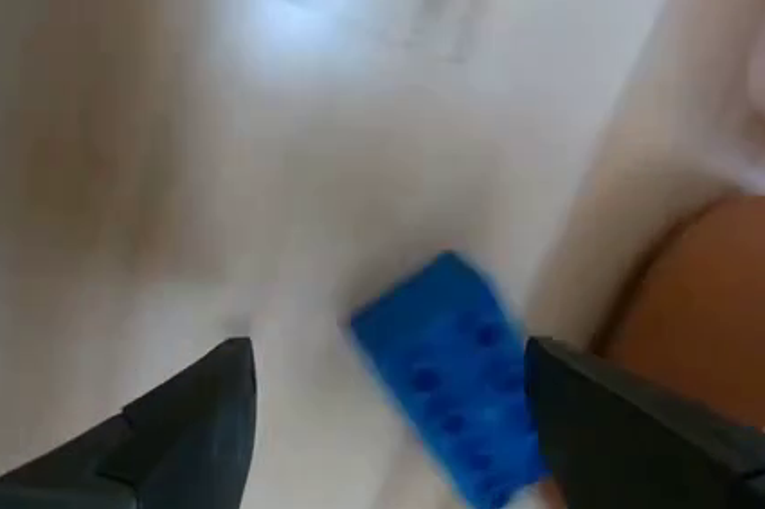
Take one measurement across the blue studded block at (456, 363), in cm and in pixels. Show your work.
True span ≈ 6.1 cm
Edges: (400, 281), (537, 480)
Span in the image = √((537 - 400)² + (480 - 281)²) = 242 px
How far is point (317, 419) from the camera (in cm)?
15.0
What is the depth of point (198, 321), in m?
0.128
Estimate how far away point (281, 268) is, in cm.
12.9
